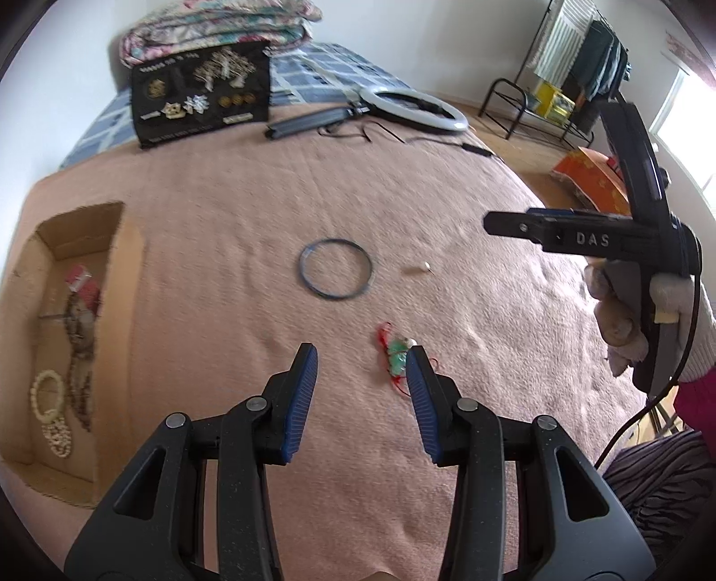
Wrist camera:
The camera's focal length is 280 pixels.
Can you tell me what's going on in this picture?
Someone wearing a glove holds a black gripper over a pink-covered surface with a few small jewelry-like items, an open cardboard box and a ring light on it.
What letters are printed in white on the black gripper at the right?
DAS
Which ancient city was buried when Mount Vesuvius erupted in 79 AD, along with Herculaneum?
Pompeii
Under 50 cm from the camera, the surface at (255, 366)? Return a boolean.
true
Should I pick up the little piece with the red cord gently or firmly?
Gently
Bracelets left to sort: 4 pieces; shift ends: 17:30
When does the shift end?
The shift ends at 17:30.
